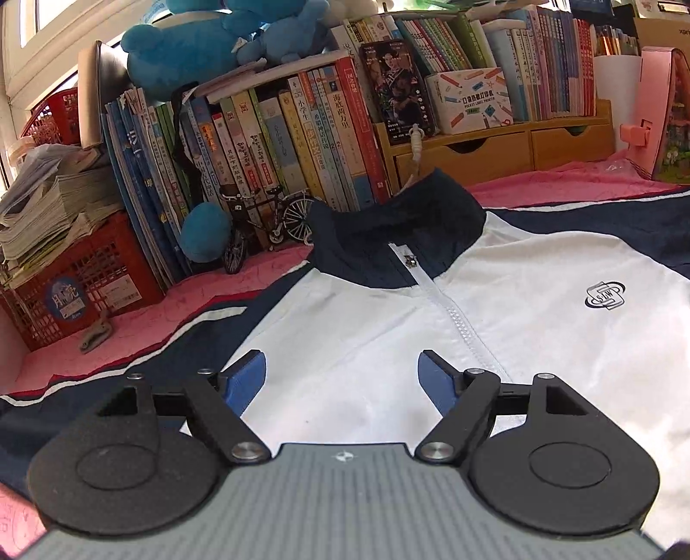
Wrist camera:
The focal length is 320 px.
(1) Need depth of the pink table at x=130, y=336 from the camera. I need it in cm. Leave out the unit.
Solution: 32.7
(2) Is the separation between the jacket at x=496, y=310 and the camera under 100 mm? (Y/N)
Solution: N
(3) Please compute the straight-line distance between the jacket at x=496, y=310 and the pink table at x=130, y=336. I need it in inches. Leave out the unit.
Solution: 15.3
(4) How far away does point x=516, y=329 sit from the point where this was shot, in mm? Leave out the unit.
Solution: 177
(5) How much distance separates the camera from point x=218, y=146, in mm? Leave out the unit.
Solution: 380
